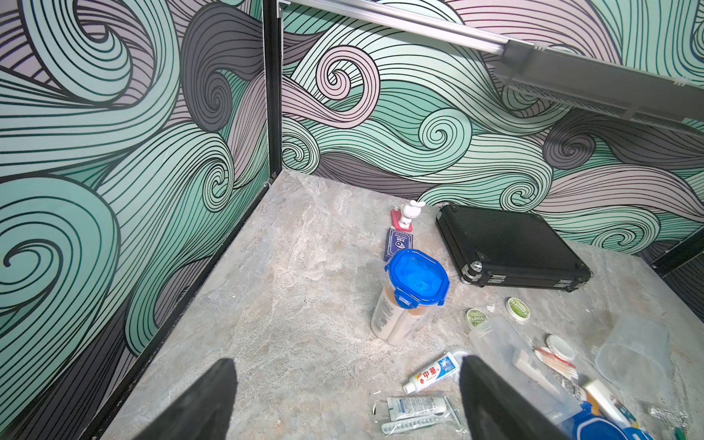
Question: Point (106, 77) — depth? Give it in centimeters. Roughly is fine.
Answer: 26 centimeters

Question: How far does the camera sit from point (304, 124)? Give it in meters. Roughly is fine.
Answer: 0.68 meters

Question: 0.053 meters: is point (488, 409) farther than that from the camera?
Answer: yes

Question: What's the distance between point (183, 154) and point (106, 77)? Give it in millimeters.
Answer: 136 millimeters

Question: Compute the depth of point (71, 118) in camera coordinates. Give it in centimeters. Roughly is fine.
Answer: 23 centimeters

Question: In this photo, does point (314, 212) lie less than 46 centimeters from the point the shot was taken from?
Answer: no

